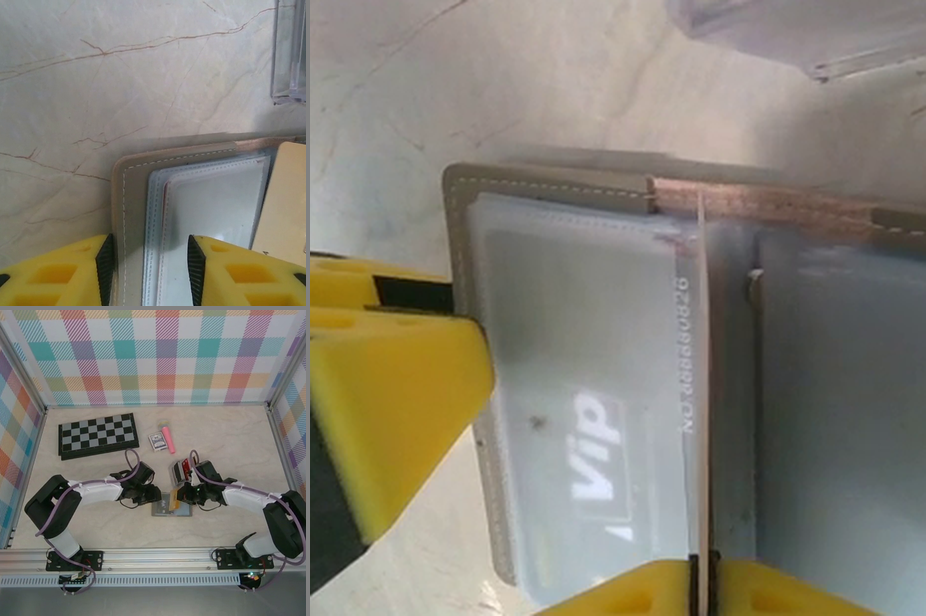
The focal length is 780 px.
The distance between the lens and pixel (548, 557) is 17.5 centimeters.
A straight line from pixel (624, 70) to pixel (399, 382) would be 6.6 centimeters long.
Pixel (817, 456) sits 11.9 centimeters from the camera.
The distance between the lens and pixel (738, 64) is 11.8 centimeters.
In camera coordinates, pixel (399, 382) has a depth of 13.5 centimeters.
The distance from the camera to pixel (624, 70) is 13.6 centimeters.
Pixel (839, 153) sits 10.9 centimeters from the camera.
